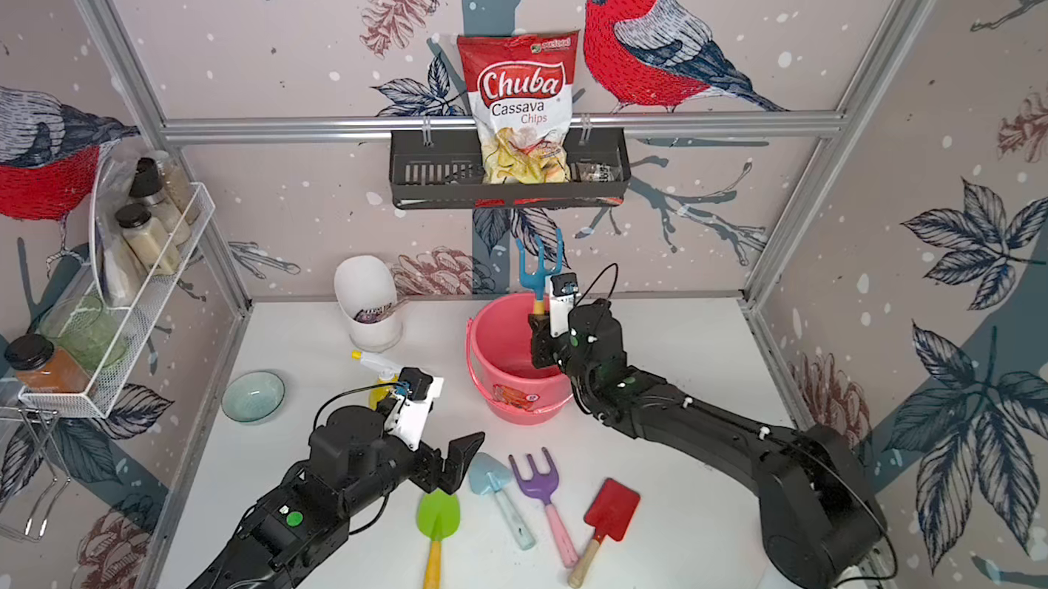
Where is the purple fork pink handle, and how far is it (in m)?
(543, 485), 0.933 m
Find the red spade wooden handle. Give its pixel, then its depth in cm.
(612, 505), 91.3 cm
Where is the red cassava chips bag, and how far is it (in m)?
(522, 106), 0.835 m
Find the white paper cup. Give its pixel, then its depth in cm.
(363, 282), 108.1 cm
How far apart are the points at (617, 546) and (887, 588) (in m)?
0.440
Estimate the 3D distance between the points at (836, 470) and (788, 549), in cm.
8.5
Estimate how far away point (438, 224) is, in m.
1.157
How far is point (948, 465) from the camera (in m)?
0.782
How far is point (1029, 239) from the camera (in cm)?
65.9
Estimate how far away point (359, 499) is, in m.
0.577
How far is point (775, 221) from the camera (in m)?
1.136
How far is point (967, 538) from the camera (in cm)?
75.7
